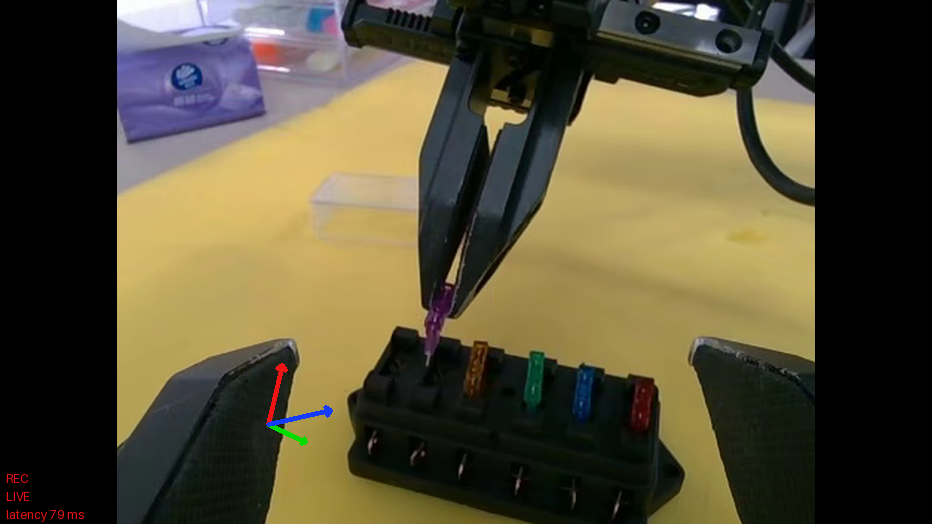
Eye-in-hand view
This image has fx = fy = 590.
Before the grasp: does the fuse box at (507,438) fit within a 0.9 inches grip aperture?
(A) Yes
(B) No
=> B
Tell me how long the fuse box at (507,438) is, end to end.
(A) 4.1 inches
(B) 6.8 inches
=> A
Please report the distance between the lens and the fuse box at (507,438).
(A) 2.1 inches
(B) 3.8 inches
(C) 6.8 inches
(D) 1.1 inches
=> C
